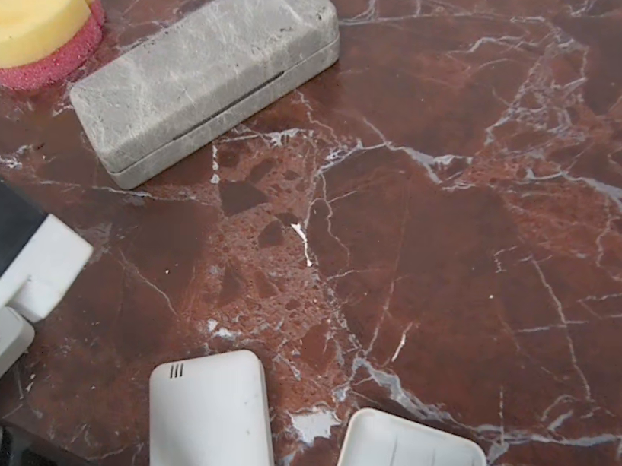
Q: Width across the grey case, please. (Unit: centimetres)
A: roughly 7 centimeters
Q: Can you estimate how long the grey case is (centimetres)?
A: roughly 16 centimeters
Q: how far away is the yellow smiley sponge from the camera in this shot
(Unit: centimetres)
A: roughly 36 centimeters
